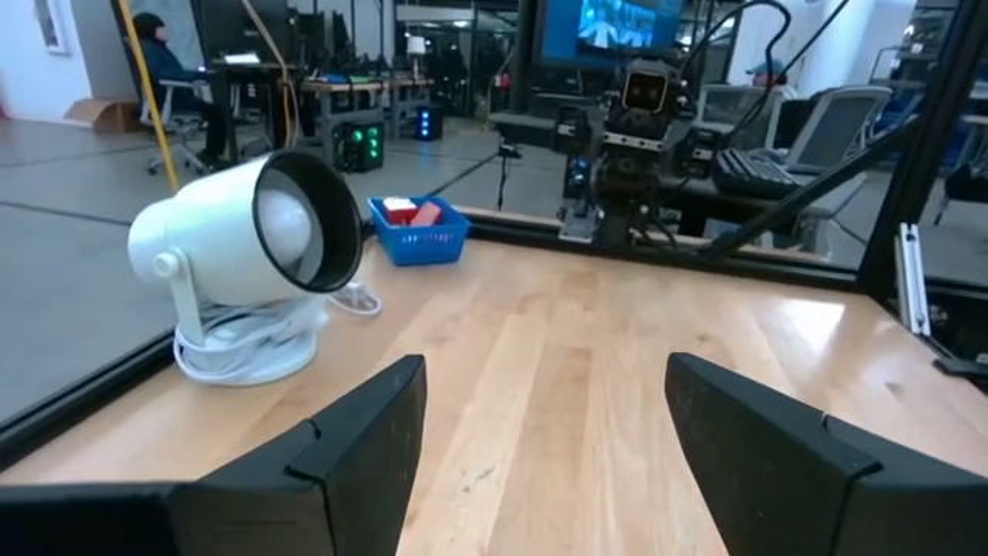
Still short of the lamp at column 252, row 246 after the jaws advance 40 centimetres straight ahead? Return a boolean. false
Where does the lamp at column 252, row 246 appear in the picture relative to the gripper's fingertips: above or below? above
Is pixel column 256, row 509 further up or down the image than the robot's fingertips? down
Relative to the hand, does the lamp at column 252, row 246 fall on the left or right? left
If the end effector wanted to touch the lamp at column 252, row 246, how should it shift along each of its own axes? 17.2 centimetres left, then 3.3 centimetres down, then 21.8 centimetres forward
